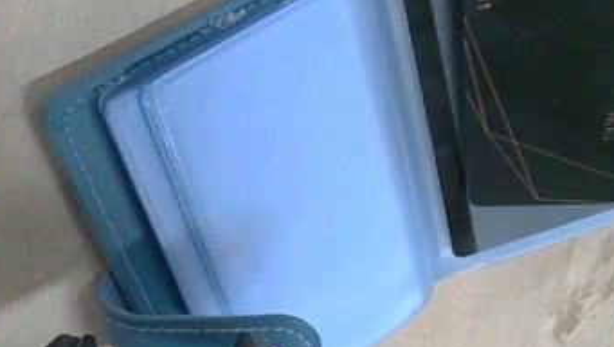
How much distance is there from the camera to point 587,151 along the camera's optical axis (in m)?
0.19

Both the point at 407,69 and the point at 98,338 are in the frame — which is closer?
the point at 98,338

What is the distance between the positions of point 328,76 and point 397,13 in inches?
0.92

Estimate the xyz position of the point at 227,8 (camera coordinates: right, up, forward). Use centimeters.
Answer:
(-1.7, 3.5, 16.6)

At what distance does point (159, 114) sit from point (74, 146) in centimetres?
1.8

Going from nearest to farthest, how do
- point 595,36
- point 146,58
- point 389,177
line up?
1. point 146,58
2. point 595,36
3. point 389,177

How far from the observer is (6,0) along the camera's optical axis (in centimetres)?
14.0

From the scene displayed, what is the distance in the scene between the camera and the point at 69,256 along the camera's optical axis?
0.529ft

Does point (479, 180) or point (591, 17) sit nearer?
point (591, 17)

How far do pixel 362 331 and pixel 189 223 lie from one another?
65 mm

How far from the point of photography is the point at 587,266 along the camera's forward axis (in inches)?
11.23

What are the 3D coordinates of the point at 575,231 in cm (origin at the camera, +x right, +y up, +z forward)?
(7.5, -1.7, 22.9)

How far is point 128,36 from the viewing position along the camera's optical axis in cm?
15.6

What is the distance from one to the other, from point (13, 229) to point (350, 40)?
85 millimetres

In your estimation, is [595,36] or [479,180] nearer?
[595,36]

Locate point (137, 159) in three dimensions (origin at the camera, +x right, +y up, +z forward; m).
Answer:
(-0.035, 0.003, 0.155)

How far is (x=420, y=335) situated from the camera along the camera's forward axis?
24.0 cm

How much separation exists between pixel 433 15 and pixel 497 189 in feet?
0.16

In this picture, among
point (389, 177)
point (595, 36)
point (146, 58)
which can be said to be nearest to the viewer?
point (146, 58)

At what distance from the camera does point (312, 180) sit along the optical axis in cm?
18.3

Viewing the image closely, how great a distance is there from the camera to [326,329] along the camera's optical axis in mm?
199

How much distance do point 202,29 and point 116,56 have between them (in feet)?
0.06

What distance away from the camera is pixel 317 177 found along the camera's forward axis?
18.4 centimetres
